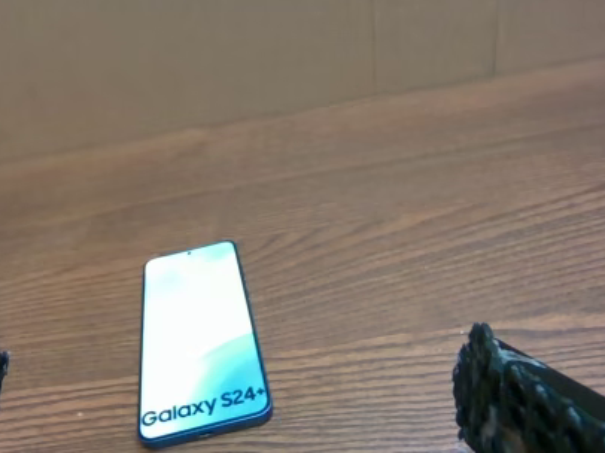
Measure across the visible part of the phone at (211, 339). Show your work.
Physical span: about 7.4 cm
Endpoints: (140, 356), (254, 330)
Span in the image = sqrt((254 - 140)^2 + (356 - 330)^2) = 117 px
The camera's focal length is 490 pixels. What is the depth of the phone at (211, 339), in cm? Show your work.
Depth = focal length * physical span / span in the image = 490 * 7.4 / 117 = 31.0 cm
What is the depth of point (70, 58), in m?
0.587
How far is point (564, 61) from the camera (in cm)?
59.5
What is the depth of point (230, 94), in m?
0.612
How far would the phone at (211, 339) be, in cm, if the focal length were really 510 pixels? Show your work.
Depth = focal length * physical span / span in the image = 510 * 7.4 / 117 = 32.3 cm
